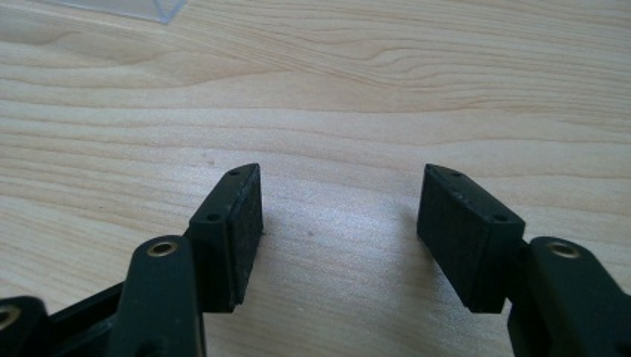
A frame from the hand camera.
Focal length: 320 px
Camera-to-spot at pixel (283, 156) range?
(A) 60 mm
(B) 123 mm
(B)
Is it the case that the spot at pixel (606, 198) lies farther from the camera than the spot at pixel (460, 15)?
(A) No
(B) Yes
(A)
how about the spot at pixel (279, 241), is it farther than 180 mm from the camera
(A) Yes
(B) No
(B)
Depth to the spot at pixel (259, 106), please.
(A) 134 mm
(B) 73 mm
(A)
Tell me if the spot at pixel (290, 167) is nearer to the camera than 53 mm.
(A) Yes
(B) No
(B)
